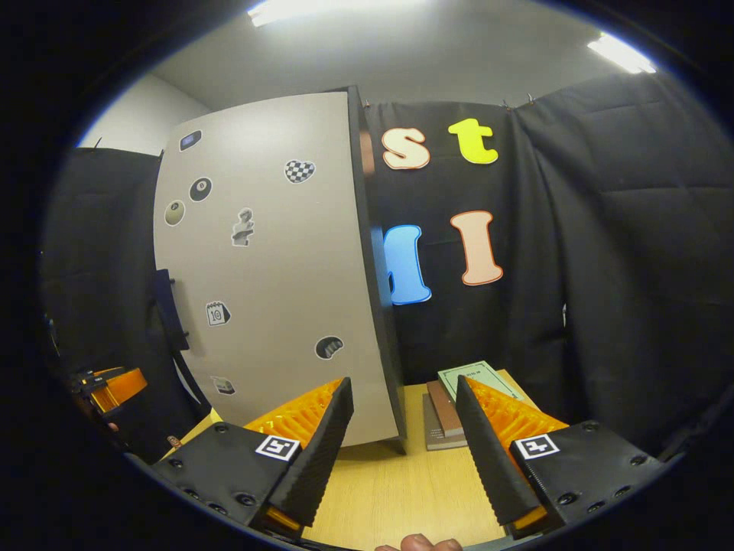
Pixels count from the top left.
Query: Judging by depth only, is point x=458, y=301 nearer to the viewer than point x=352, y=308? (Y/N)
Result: N.
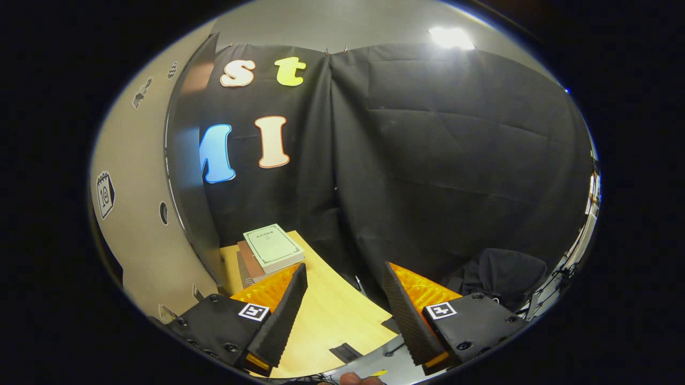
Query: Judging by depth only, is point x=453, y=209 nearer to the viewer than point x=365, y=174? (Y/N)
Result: Y.
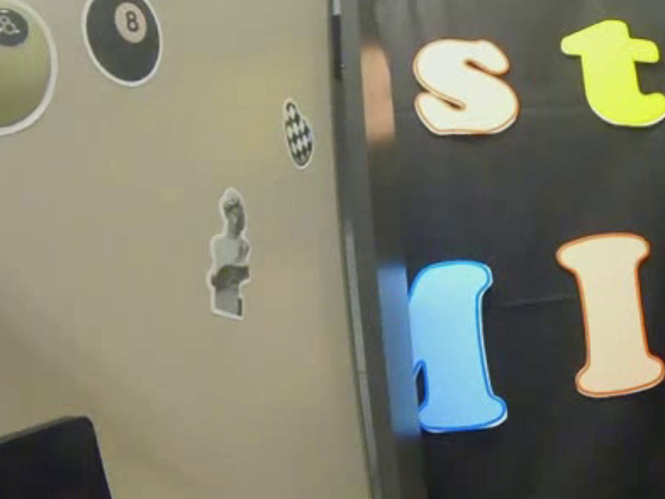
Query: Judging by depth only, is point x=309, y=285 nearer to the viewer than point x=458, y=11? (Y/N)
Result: Y.
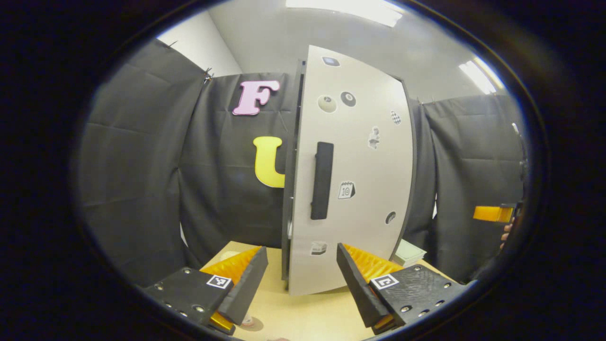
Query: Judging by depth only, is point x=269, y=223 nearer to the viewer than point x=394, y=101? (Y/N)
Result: N.
